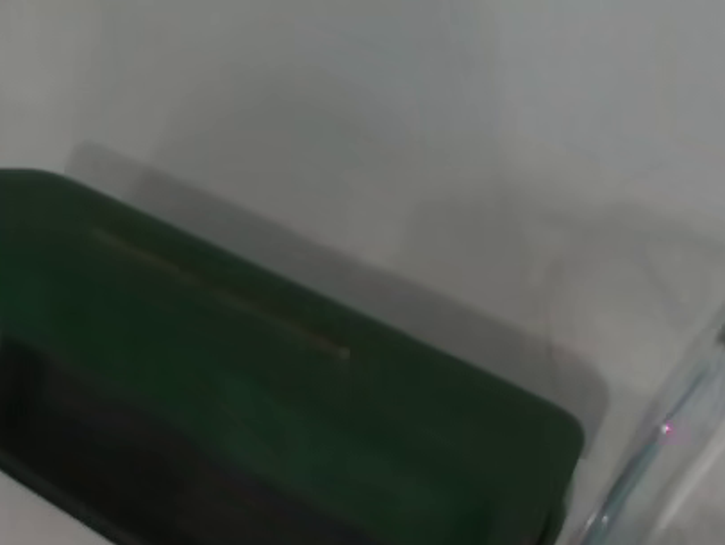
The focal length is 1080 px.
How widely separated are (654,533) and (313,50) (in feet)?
0.497

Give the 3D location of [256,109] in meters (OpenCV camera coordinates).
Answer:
(-0.029, -0.045, 0.299)

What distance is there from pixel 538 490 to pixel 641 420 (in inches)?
2.15

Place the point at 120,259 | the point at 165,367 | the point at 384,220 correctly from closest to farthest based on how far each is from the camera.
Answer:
the point at 165,367
the point at 120,259
the point at 384,220

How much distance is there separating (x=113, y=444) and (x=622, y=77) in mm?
160

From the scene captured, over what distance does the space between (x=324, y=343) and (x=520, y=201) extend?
0.231 feet

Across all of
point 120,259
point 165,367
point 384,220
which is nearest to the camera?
point 165,367

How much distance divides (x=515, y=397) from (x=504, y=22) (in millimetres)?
101

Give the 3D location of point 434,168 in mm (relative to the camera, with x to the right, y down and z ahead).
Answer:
(18, -26, 278)

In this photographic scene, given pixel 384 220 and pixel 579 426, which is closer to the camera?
pixel 579 426

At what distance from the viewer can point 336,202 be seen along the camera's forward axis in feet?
0.936

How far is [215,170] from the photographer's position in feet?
0.984

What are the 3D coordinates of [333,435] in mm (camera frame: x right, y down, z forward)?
(-5, 29, 192)

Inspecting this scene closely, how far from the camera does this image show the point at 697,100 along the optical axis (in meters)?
0.259

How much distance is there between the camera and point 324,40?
29.6 centimetres

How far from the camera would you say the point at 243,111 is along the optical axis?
30.0cm

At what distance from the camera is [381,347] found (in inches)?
9.28

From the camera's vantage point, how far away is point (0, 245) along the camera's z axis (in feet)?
0.747

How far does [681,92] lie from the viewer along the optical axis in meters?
0.261

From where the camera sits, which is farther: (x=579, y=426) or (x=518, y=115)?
(x=518, y=115)

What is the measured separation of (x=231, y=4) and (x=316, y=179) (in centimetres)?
6.0

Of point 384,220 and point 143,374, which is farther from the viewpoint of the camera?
point 384,220

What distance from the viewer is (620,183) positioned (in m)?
0.261
